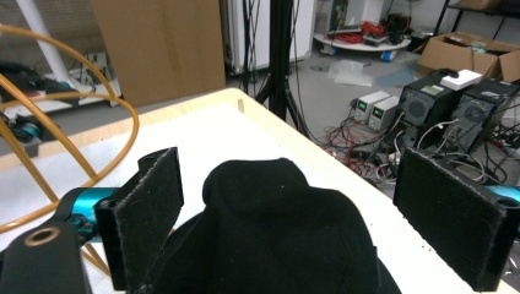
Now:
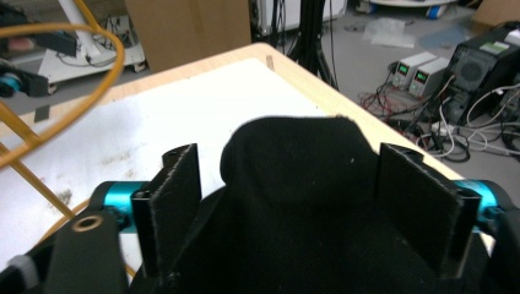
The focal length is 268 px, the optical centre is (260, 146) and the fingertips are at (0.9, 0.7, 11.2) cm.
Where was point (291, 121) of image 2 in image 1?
[247, 163]
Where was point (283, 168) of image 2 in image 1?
[241, 193]
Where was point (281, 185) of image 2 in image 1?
[239, 203]
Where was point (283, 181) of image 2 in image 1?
[241, 201]
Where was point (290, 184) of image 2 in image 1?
[244, 202]
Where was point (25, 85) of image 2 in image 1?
[40, 132]
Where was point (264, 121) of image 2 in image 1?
[230, 163]
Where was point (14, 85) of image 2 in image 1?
[33, 132]
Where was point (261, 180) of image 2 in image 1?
[227, 200]
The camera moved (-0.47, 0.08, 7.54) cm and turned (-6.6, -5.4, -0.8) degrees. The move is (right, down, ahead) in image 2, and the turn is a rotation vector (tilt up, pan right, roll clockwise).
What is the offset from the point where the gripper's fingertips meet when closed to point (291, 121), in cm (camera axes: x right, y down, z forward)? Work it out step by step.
In image 1: (247, 163)
Lens distortion: small
With the camera's turn undone = (247, 163) rotated by (6.6, 5.4, 0.8) degrees = (272, 132)
Shift in x = 272 − 291 = -19 px
Pixels from centre = 272 − 260 = 12 px
Depth = (focal length × move right − pixels from centre × move ahead) / shift = (268 × (-0.47) − 12 × 7.54) / (-19) = (-125.96 − 90.48) / (-19) = -216.44 / (-19) = 11.4 cm
Right of the camera = (x − centre x) × depth / focal length = (291 − 260) × 11.4 / 268 = 1.3 cm
Down from the camera = (y − centre y) × depth / focal length = (121 − 146) × 11.4 / 268 = -1.1 cm
From the fingertips = (right, down, depth) − fingertips = (1.3, -1.1, 11.4) − (0.9, 0.7, 11.2) = (0.4, -1.8, 0.2) cm
Would the fingertips close on that exact spot? maybe
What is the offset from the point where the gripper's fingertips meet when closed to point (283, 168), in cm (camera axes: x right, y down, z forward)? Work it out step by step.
In image 1: (241, 193)
Lens distortion: small
With the camera's turn undone = (241, 193) rotated by (6.6, 5.4, 0.8) degrees = (266, 161)
Shift in x = 266 − 283 = -17 px
Pixels from centre = 266 − 260 = 6 px
Depth = (focal length × move right − pixels from centre × move ahead) / shift = (268 × (-0.47) − 6 × 7.54) / (-17) = (-125.96 − 45.24) / (-17) = -171.2 / (-17) = 10.1 cm
Right of the camera = (x − centre x) × depth / focal length = (283 − 260) × 10.1 / 268 = 0.9 cm
Down from the camera = (y − centre y) × depth / focal length = (168 − 146) × 10.1 / 268 = 0.8 cm
From the fingertips = (right, down, depth) − fingertips = (0.9, 0.8, 10.1) − (0.9, 0.7, 11.2) = (0.0, 0.1, -1.1) cm
Would the fingertips close on that exact spot? yes
